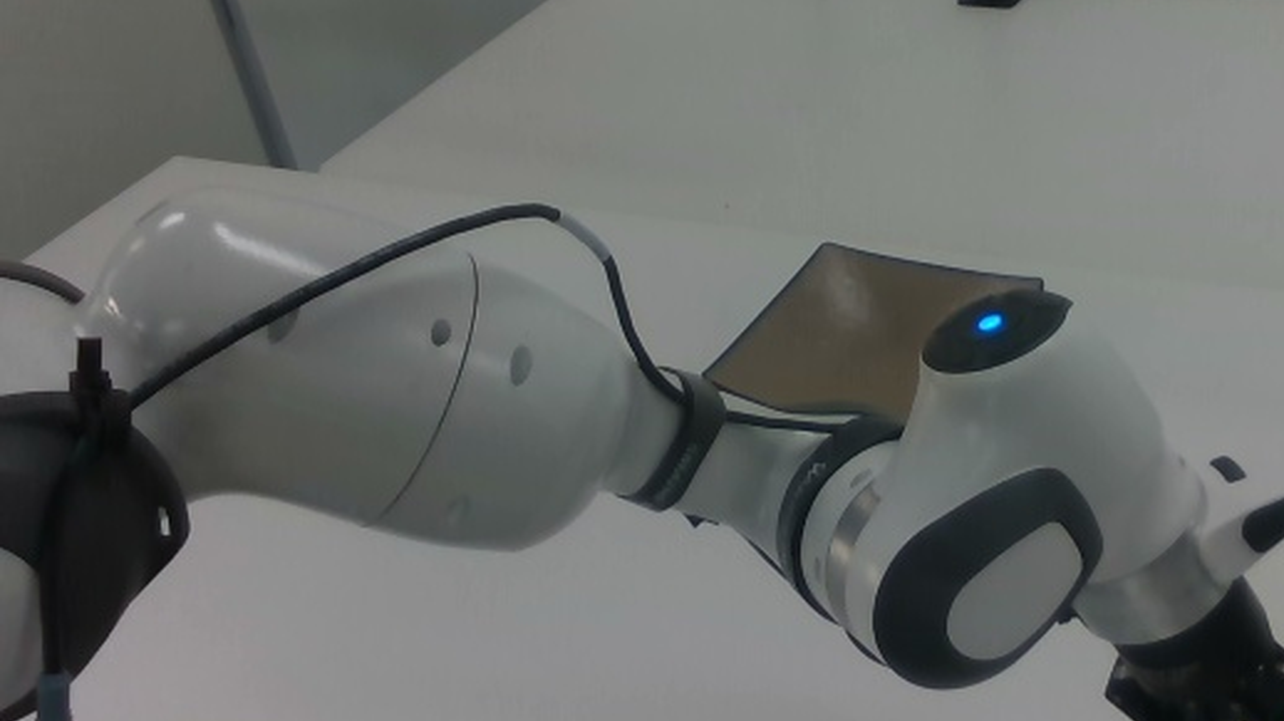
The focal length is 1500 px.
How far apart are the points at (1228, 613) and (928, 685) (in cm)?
16.7
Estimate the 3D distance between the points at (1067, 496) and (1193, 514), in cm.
8.3
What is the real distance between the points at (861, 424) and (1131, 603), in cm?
15.3
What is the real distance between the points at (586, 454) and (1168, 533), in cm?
29.0
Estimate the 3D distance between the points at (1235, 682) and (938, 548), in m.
0.205
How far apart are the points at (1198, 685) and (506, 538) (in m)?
0.372
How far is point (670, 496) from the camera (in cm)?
70.2
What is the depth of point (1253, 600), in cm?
74.9
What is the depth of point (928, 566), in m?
0.636
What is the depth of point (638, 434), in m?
0.674
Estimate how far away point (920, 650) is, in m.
0.644
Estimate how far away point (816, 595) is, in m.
0.700
